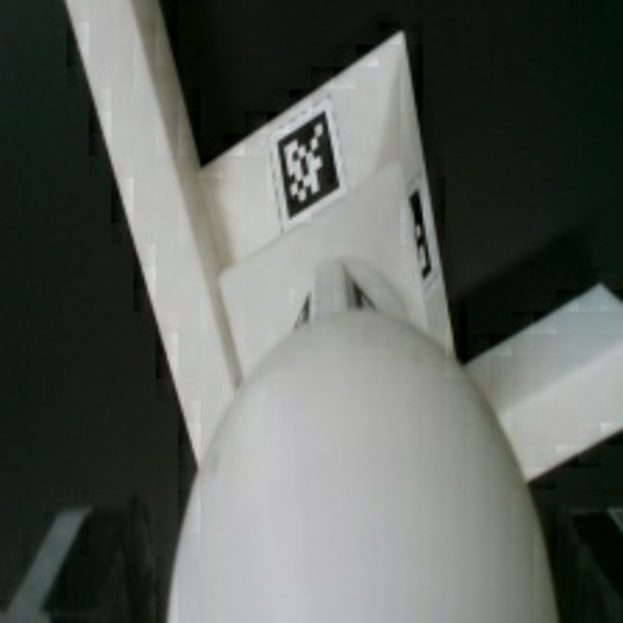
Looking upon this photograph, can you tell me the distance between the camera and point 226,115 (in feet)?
0.592

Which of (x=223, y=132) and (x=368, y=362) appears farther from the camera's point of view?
(x=223, y=132)

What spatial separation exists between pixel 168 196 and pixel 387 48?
0.285ft

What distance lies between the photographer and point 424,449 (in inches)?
2.26

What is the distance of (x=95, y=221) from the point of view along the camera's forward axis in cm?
18.9

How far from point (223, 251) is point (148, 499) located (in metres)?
0.084

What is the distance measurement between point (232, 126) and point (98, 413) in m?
0.099

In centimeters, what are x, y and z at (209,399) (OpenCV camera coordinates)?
(-4.1, 2.0, 16.9)

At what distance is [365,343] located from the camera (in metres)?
0.061

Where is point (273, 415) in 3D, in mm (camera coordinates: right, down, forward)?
(-6, 9, 62)

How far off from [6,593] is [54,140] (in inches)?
5.31

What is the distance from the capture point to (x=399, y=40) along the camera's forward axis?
0.167 metres

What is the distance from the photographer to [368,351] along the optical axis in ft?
0.200

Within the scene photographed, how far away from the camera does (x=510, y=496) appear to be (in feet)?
0.200

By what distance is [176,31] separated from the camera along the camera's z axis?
0.175 meters

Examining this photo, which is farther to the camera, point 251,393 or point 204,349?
point 204,349

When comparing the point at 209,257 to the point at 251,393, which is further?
the point at 209,257

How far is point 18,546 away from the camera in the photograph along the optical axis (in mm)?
217

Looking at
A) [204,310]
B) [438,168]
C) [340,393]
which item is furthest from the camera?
[438,168]

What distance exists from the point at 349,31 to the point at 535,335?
10.8 cm

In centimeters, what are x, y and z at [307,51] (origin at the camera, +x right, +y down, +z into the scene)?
(-0.3, -5.8, 17.6)

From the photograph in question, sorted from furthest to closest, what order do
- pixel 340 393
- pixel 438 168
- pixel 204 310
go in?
pixel 438 168 > pixel 204 310 > pixel 340 393

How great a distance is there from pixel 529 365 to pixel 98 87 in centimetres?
17.3
